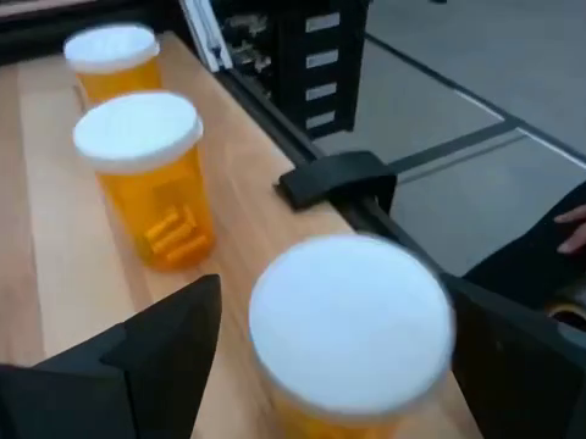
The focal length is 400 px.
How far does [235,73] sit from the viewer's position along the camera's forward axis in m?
0.30

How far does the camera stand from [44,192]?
0.21 m

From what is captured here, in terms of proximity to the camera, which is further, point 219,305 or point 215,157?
point 215,157

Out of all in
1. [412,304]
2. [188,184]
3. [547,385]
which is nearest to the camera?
[547,385]

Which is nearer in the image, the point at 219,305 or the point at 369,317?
the point at 369,317

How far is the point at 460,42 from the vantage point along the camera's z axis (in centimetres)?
217.5

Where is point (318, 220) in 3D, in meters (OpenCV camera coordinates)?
(0.012, 0.000, 0.194)

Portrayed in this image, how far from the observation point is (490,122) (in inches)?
62.98

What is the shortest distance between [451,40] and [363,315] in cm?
247.4

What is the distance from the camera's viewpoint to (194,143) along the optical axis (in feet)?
0.48

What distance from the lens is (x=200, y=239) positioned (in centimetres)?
17.3

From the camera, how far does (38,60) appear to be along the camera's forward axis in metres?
0.34

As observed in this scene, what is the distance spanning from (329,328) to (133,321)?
0.04 metres

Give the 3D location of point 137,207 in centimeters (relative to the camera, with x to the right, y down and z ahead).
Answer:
(-6.0, -0.4, 15.2)

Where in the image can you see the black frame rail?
[403, 240]

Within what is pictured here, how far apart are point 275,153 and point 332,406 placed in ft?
0.59

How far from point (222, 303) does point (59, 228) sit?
0.321 ft

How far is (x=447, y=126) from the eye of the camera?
1.59 meters
